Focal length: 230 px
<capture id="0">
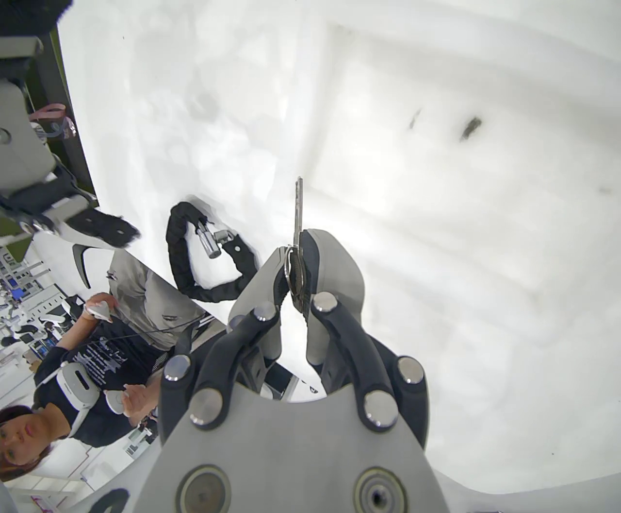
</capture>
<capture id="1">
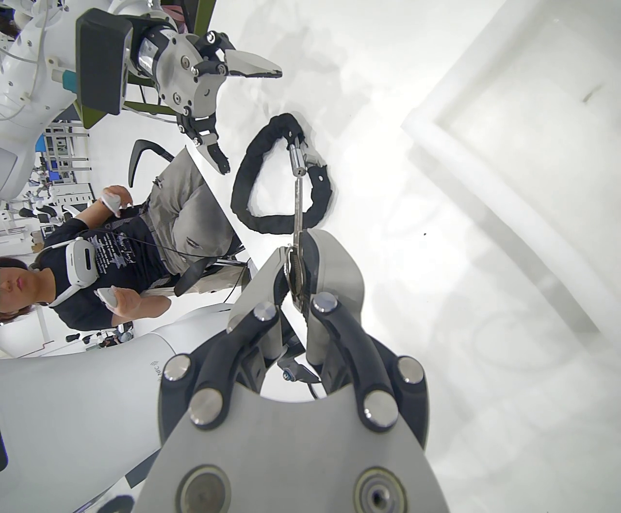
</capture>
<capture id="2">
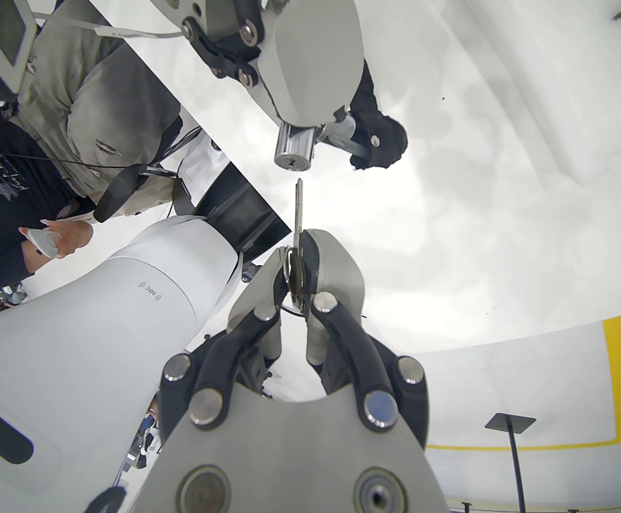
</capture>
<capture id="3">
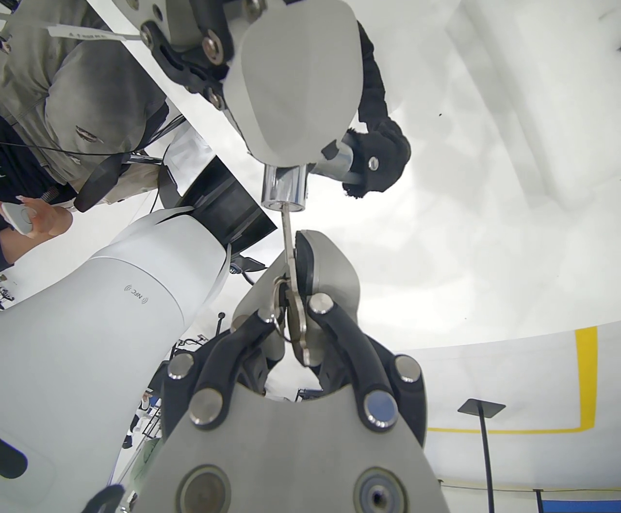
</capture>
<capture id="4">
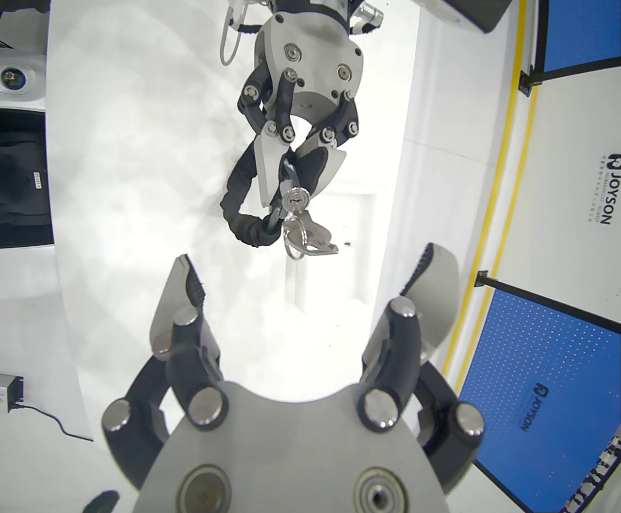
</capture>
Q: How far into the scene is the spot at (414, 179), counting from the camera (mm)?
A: About 1312 millimeters from the camera.
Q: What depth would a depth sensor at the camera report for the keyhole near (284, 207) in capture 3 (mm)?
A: It's about 102 millimeters away.
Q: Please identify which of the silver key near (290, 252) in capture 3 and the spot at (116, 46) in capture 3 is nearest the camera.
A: The silver key near (290, 252) in capture 3, I think.
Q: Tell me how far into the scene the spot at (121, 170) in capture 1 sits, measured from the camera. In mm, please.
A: About 3381 millimeters.
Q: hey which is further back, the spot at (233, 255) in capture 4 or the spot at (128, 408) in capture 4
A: The spot at (233, 255) in capture 4 is further away.
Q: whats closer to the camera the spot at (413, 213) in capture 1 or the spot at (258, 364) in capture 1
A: Pretty sure it's the spot at (258, 364) in capture 1.
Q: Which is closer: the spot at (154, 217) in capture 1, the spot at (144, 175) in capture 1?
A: the spot at (154, 217) in capture 1
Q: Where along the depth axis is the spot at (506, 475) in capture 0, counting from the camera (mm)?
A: About 317 millimeters.
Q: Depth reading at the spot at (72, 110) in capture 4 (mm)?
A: Its depth is about 283 millimeters.
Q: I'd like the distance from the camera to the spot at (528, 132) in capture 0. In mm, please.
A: The depth is 134 millimeters.
